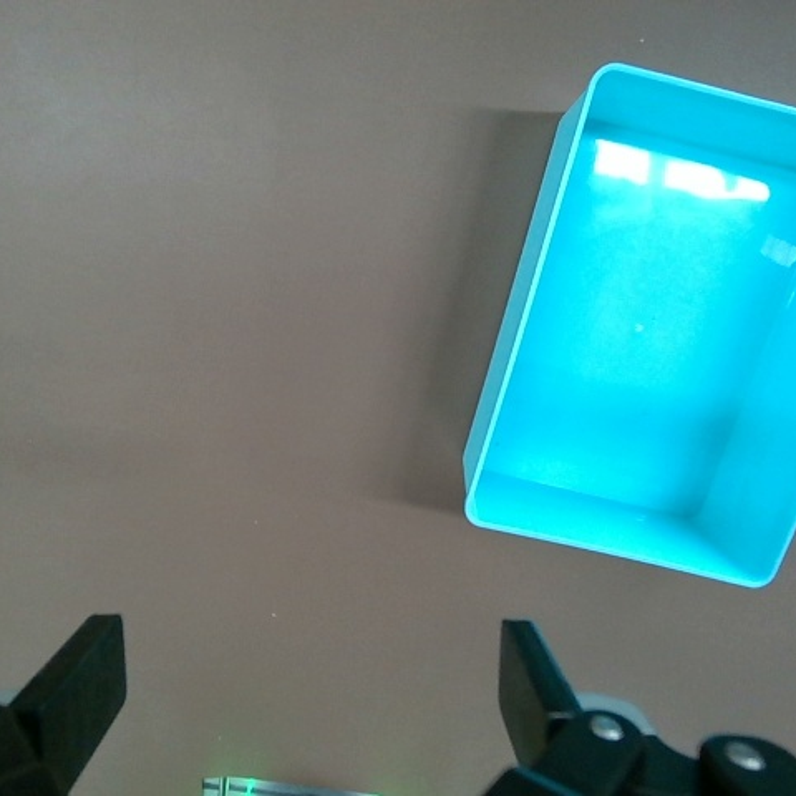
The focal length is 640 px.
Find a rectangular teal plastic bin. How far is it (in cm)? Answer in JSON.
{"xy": [694, 324], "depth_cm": 52.9}
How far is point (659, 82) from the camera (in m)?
0.390
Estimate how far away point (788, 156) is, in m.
0.466
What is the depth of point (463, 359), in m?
0.544
